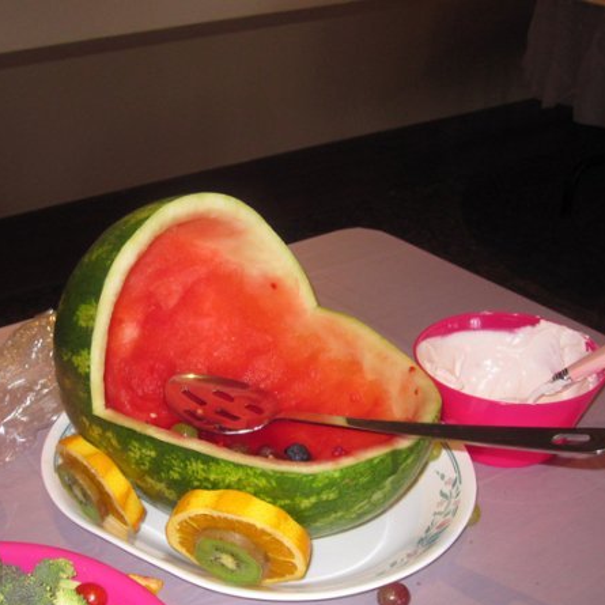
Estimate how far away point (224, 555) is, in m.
0.668
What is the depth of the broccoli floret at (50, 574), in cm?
59.7
